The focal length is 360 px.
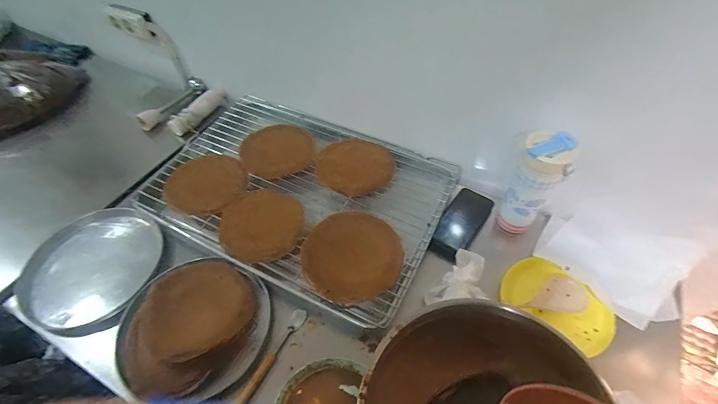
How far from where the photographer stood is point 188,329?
0.59 metres

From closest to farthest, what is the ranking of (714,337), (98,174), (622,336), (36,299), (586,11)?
(622,336) < (36,299) < (586,11) < (98,174) < (714,337)

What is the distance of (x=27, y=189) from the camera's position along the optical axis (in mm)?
971

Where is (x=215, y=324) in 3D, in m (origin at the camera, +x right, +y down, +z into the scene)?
(-0.235, 0.201, 0.592)

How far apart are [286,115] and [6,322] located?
100.8 cm

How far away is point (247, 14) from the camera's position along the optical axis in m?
1.03

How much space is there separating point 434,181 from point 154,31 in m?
0.86

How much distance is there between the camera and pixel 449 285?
0.64 m

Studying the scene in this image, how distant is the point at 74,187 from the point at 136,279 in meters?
0.59

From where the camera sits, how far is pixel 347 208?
73.7 centimetres

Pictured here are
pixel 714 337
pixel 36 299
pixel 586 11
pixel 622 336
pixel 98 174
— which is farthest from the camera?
pixel 714 337

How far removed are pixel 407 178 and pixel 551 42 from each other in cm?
61.4

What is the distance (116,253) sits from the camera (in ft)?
2.26

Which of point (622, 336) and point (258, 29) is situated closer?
point (622, 336)

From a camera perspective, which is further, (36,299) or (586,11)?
(586,11)

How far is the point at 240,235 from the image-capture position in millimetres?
699

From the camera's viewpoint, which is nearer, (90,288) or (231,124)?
(90,288)

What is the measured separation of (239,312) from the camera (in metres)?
0.61

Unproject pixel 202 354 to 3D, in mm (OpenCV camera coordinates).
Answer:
(-244, 238, 563)

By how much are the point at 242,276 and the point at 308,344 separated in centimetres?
17.1

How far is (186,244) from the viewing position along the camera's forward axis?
70.6cm

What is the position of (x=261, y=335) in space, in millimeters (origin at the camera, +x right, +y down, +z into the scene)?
(-165, 226, 610)

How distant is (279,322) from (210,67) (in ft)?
2.56
